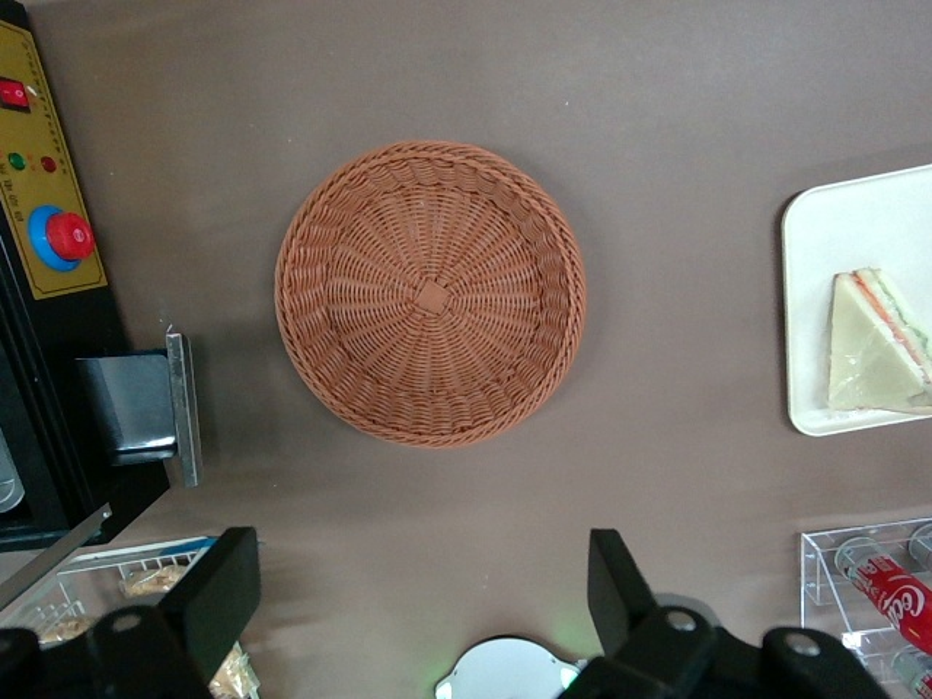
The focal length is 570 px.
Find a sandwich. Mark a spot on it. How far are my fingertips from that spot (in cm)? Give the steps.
Where the fingertips would meet: pixel (427, 538), depth ~ 16.3 cm
Sandwich: pixel (878, 367), depth ~ 57.9 cm
Forward = object depth - fingertip depth = 57.9 - 16.3 = 41.6 cm
Right of the fingertips ~ 43.4 cm
Down from the fingertips ~ -4.1 cm
Straight-line distance = sqrt(forward**2 + right**2 + down**2) = sqrt(41.6**2 + 43.4**2 + (-4.1)**2) = 60.3 cm
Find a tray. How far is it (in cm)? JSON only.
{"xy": [871, 222], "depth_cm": 55.4}
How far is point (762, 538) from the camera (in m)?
0.66
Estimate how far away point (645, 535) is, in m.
0.67
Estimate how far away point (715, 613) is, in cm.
69.6
